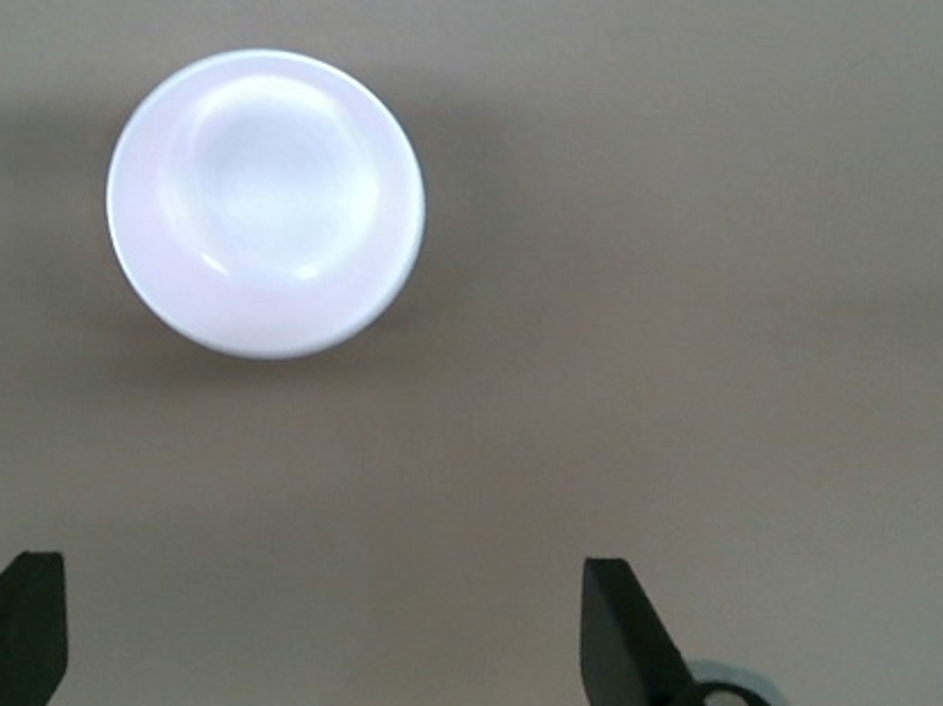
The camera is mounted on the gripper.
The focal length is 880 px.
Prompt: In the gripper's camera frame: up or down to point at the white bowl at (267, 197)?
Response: up

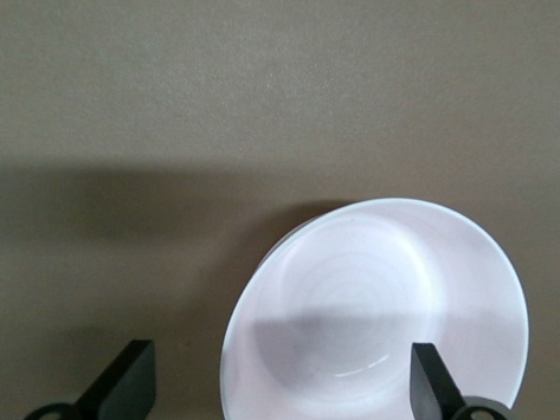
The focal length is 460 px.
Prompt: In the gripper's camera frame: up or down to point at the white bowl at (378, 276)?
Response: up

